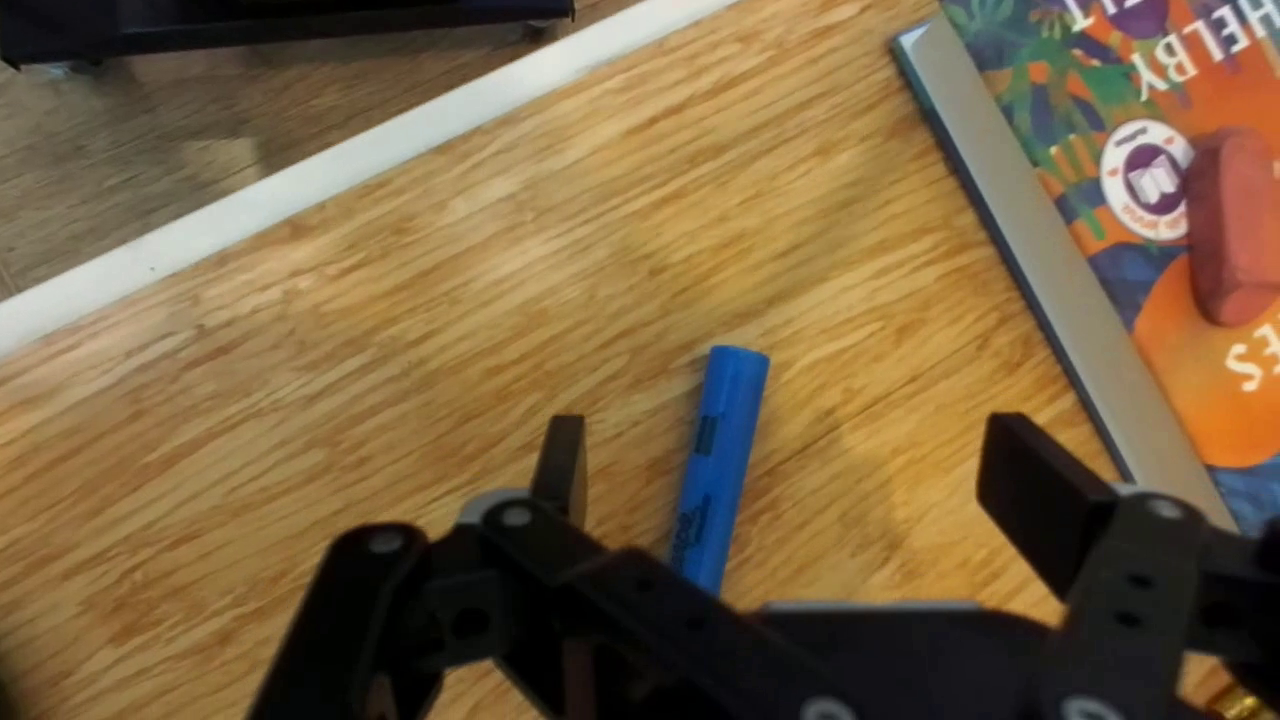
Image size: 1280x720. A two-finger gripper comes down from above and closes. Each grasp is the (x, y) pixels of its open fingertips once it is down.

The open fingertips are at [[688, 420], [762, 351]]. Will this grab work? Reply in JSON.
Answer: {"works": false, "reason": "finger_hits_object"}

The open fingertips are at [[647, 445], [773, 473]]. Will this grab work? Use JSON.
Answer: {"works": true}

